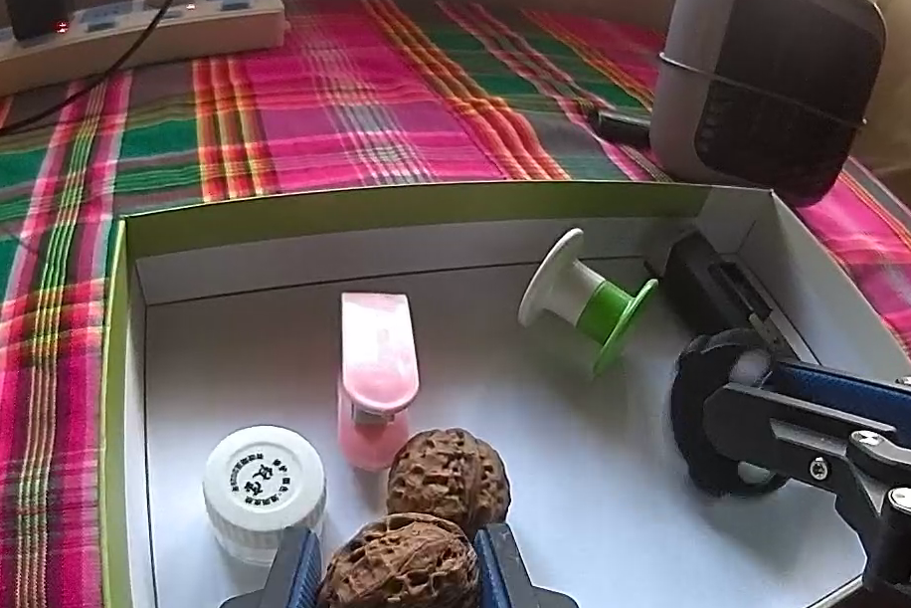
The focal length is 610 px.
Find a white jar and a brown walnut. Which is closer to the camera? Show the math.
White jar: pixel (264, 487), depth ≈ 12.5 cm
Brown walnut: pixel (402, 592), depth ≈ 10.3 cm
Depths: 10.3 < 12.5
Closer to the camera: brown walnut
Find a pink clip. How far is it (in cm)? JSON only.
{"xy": [378, 372], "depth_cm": 14.1}
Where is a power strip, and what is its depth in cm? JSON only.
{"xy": [88, 44], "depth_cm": 28.3}
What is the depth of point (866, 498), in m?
0.091
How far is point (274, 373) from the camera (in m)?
0.169
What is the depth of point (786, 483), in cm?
16.2
